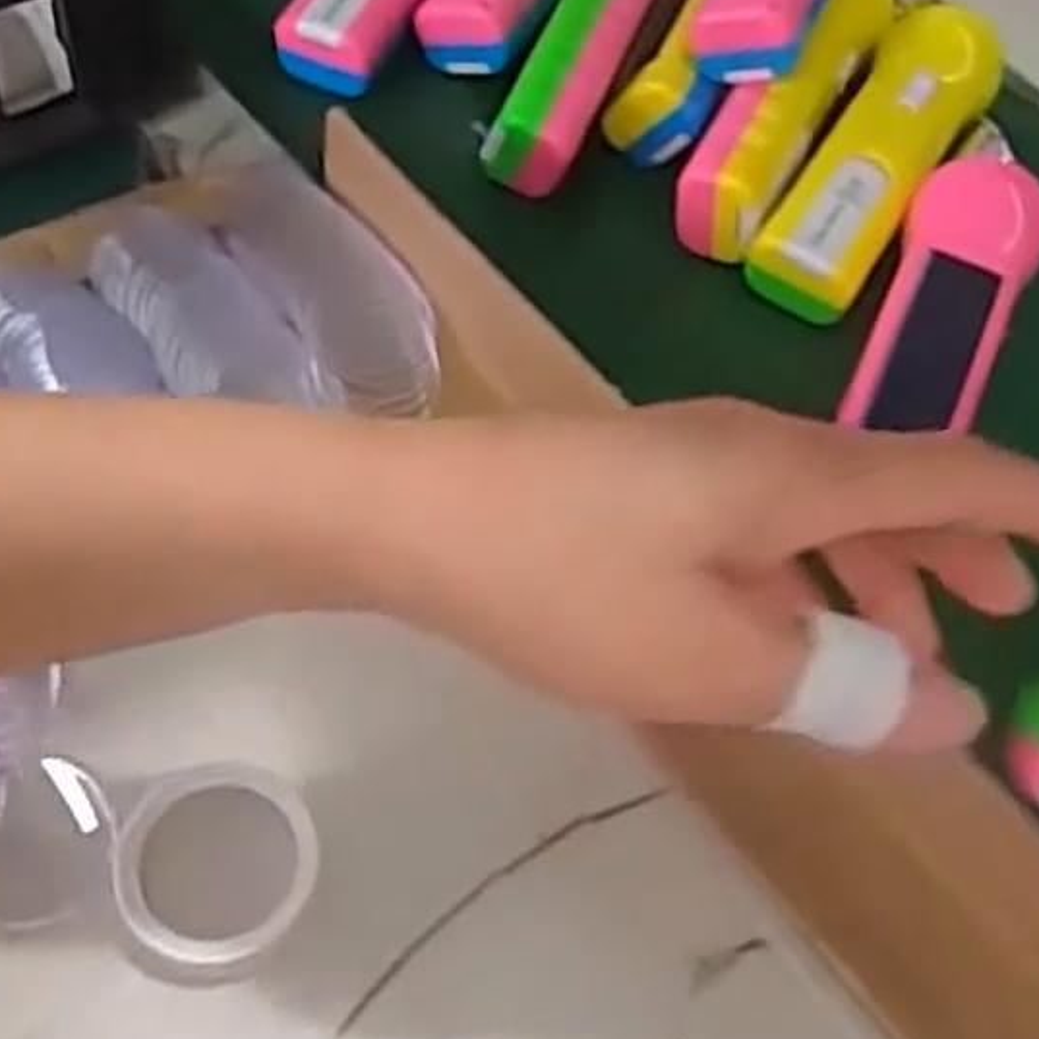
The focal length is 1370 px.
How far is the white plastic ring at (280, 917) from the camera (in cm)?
36.4
